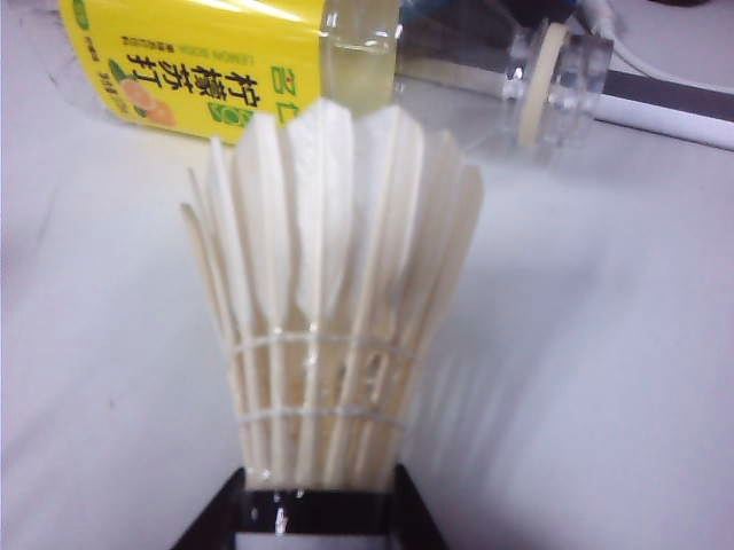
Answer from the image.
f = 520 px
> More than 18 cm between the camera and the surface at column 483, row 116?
no
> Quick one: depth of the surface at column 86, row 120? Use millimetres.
193 mm
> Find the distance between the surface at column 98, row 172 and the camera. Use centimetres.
17.4 cm
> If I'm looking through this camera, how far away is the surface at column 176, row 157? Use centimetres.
17.7 cm
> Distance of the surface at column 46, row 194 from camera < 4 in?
no
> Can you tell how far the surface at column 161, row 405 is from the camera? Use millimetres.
121 mm
